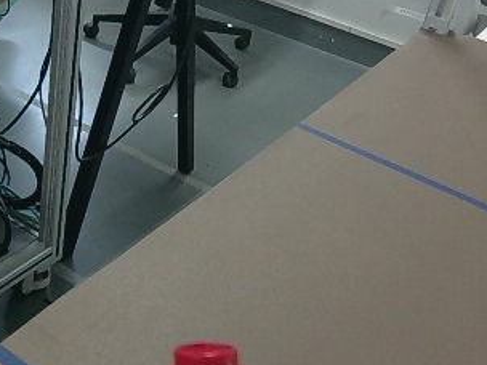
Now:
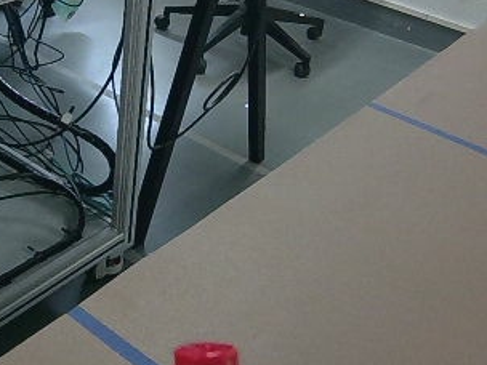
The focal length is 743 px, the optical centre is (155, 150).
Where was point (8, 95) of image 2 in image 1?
out of view
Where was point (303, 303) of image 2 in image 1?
[236, 335]
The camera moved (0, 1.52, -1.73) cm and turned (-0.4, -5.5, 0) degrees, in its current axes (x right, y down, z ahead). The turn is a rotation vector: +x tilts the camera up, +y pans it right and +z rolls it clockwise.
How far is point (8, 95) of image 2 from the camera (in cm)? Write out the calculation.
In image 1: out of view, so can't triangulate
Depth by eye ≈ 160.4 cm
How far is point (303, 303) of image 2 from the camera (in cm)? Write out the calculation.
In image 1: (236, 335)
Lens distortion: small
With the camera's turn undone = (236, 335) rotated by (0.4, 5.5, 0) degrees = (309, 332)
Shift in y = 332 - 303 = 29 px
Pixels from centre = 332 - 150 = 182 px
Depth = (focal length · move down - pixels from centre · move ahead) / shift = (743 · 1.52 - 182 · (-1.73)) / 29 = (1129.36 - (-314.86)) / 29 = 1444.22 / 29 = 49.8 cm
